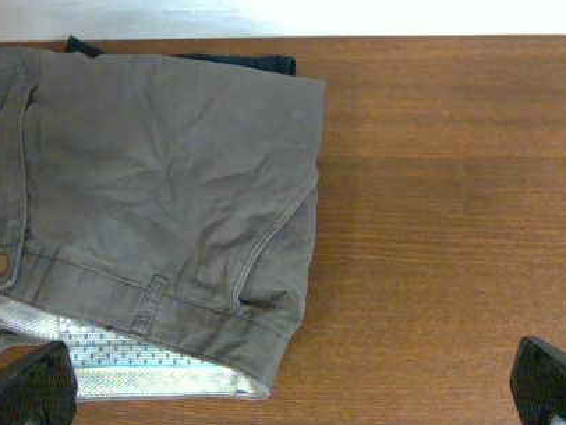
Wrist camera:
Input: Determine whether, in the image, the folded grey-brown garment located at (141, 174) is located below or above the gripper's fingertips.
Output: above
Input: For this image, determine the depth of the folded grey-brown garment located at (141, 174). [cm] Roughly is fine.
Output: 35 centimeters
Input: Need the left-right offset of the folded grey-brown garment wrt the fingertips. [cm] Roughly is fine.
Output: left: 12 centimeters
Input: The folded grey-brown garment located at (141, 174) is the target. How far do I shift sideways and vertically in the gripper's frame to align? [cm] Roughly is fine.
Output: left: 12 centimeters, then down: 6 centimeters
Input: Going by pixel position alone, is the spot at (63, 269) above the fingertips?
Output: yes
